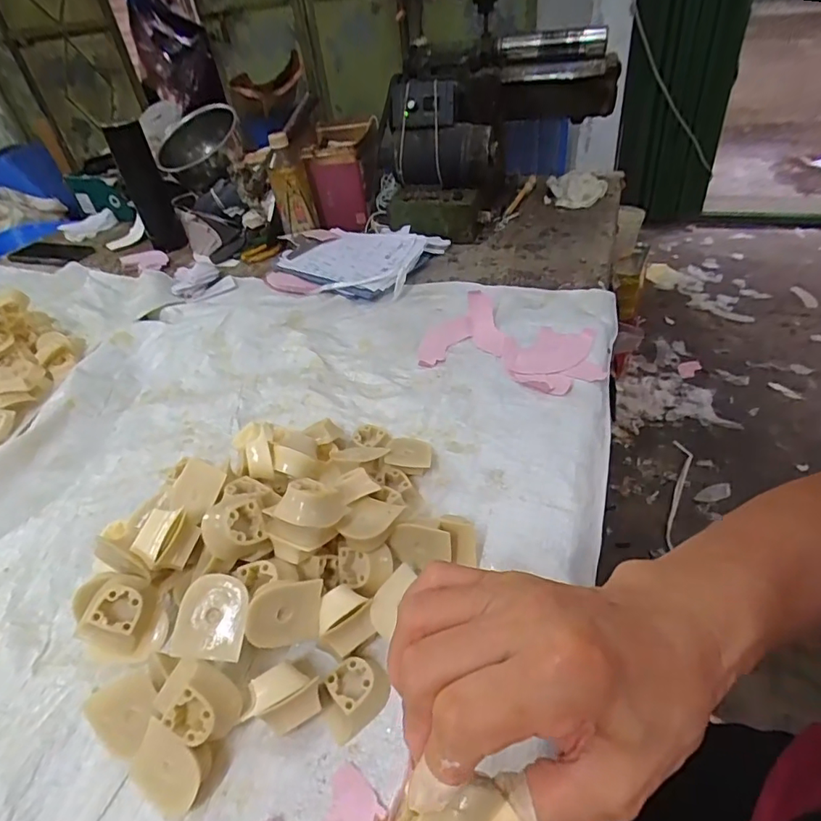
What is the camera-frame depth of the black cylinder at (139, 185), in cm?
92.3
